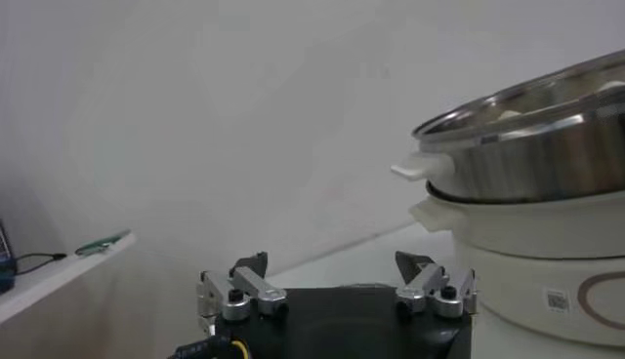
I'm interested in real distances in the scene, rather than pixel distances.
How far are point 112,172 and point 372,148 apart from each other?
22.10 inches

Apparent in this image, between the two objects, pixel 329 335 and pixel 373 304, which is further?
pixel 373 304

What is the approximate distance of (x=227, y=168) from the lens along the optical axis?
2.259 feet

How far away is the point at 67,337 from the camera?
76.9 centimetres

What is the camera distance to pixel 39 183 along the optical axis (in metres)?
0.701

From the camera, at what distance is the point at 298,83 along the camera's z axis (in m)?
0.656

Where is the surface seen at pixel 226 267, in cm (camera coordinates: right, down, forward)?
(-19.6, 18.8, 72.9)

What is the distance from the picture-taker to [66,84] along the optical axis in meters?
0.661

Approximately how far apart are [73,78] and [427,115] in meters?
0.734

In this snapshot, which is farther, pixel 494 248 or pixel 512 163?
pixel 494 248

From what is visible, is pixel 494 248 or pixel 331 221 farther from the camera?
pixel 331 221

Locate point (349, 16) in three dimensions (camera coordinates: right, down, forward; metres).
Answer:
(0.072, -0.333, 0.633)

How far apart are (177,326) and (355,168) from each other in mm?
559

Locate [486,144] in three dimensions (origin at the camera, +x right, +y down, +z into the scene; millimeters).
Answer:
(147, -34, 271)

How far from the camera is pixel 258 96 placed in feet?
2.171

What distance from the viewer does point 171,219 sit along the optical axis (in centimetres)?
71.1

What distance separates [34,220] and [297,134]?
62.2cm

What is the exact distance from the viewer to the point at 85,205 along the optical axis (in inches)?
27.88

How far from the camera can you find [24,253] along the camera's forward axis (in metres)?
0.730

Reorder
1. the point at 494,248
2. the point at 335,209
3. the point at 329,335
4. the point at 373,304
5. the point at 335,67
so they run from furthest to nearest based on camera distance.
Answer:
the point at 335,209 > the point at 335,67 > the point at 494,248 > the point at 373,304 > the point at 329,335

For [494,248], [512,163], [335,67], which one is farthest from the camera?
[335,67]

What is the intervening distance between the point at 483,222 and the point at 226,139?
0.525m

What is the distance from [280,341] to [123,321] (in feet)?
2.642
